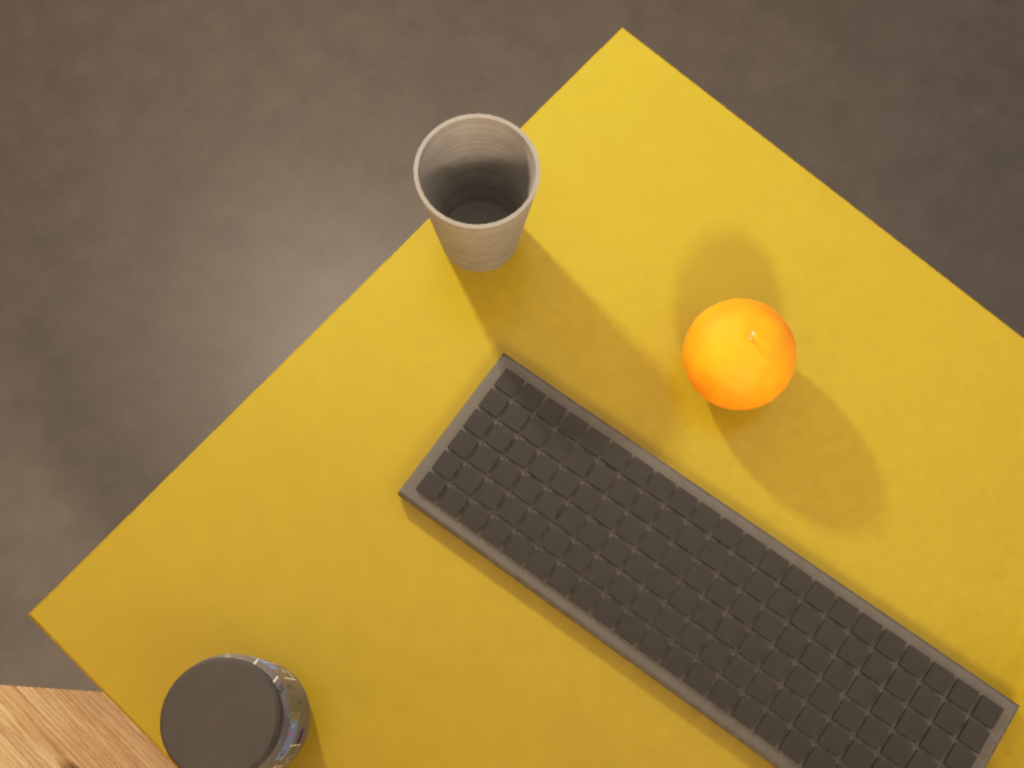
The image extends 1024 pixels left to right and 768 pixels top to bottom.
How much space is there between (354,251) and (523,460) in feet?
3.201

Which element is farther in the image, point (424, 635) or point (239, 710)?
point (424, 635)

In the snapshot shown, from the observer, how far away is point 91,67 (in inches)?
71.12

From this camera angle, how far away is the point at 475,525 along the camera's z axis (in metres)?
0.801

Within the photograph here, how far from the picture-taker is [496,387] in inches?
32.75

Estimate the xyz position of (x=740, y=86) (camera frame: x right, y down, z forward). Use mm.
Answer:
(365, -475, 1811)

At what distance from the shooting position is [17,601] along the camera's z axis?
5.148ft

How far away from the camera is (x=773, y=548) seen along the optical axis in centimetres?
80.2

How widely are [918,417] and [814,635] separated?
18.6cm

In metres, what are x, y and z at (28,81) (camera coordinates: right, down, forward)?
(-0.766, -0.479, 1.798)

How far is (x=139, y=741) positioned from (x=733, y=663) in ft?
1.941

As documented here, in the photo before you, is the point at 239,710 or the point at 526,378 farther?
the point at 526,378

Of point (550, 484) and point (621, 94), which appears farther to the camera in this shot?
point (621, 94)

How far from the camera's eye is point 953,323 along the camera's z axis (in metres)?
0.866

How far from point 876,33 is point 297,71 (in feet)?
3.072

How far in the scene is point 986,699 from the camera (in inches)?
30.36

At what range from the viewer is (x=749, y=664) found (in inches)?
30.66
